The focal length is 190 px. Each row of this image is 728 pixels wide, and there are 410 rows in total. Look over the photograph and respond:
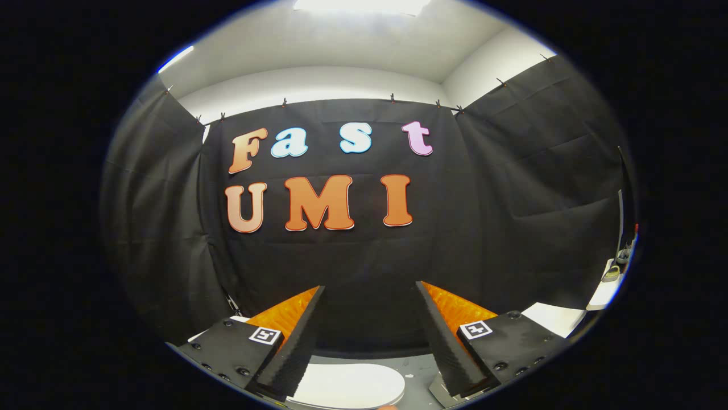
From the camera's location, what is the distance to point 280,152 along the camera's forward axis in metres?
1.08

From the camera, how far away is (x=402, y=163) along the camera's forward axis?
1.18m

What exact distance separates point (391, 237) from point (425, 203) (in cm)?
33.3

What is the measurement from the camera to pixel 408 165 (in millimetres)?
1182

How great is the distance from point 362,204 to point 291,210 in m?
0.41

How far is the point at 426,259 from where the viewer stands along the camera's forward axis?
107.9 cm

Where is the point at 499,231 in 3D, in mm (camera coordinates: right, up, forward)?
(887, -147, 1048)

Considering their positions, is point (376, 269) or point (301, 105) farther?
point (301, 105)

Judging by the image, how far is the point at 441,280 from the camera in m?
1.06

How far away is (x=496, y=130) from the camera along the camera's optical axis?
1.13 metres

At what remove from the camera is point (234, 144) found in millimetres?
1061

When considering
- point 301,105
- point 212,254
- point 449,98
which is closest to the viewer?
point 212,254

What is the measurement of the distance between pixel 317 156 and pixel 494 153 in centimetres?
129.7

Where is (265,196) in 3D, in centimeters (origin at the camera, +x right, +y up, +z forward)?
(-63.1, 11.2, 101.2)

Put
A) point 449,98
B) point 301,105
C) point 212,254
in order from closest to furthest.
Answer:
point 212,254 < point 301,105 < point 449,98

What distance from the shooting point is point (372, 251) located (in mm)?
1048

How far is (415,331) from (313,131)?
174.2 cm

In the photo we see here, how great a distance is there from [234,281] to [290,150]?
1121mm

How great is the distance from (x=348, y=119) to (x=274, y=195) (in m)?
0.80

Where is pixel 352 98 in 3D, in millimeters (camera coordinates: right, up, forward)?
(-150, 1157, 1347)

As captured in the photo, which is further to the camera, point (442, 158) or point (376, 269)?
point (442, 158)

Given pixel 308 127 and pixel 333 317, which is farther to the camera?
pixel 308 127

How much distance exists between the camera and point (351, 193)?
1076 mm
